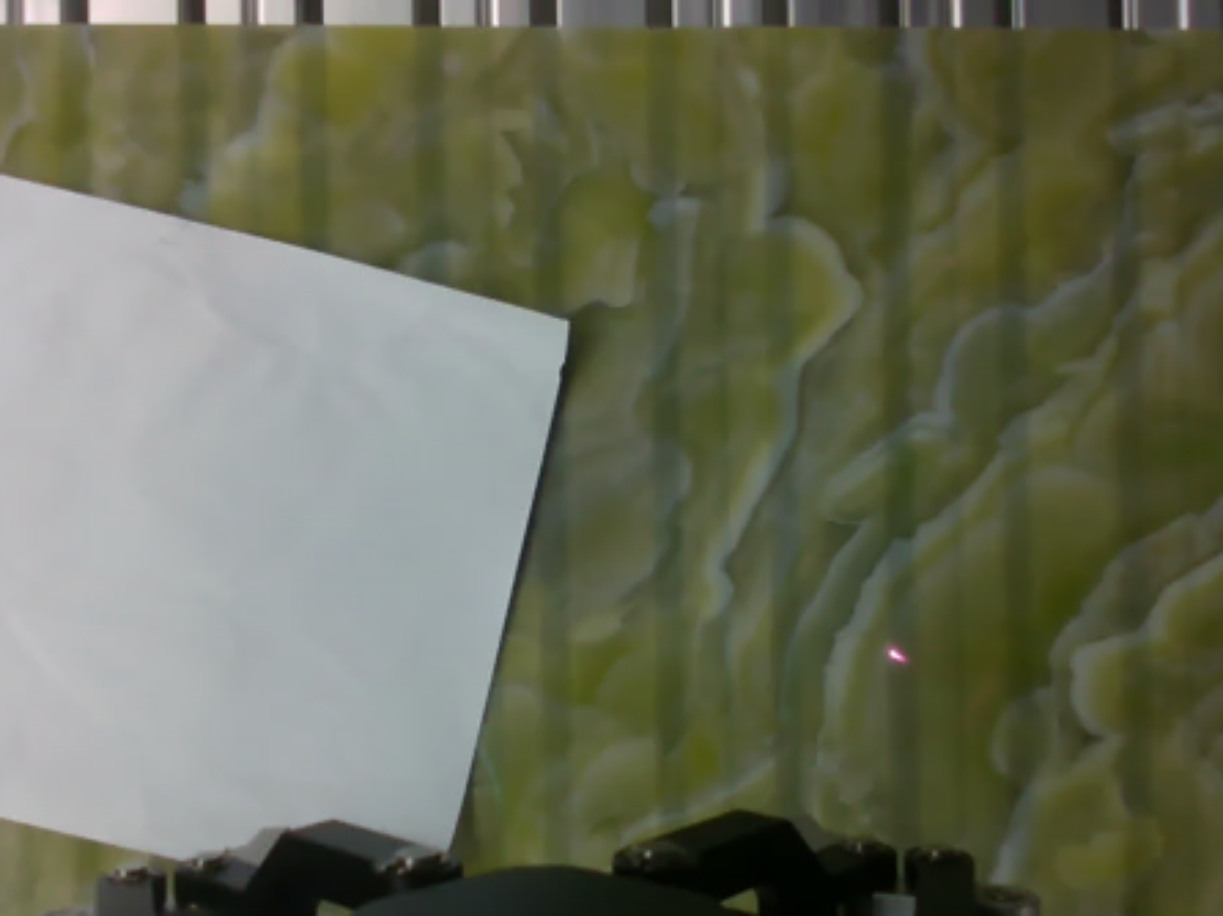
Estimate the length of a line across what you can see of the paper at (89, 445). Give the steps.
True size ≈ 21.0 cm
Edge pixels: (4, 816), (144, 212)
Apparent size = √((144 - 4)² + (816 - 212)²) = 620 px
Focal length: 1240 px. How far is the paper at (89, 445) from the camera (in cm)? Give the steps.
Distance from the camera = focal length · true size / apparent size = 1240 · 21.0 / 620 = 42.0 cm
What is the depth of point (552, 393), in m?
0.424
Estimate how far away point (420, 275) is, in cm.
42.4
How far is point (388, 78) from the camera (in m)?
0.424
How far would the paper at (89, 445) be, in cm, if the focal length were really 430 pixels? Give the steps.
Distance from the camera = focal length · true size / apparent size = 430 · 21.0 / 620 = 14.6 cm
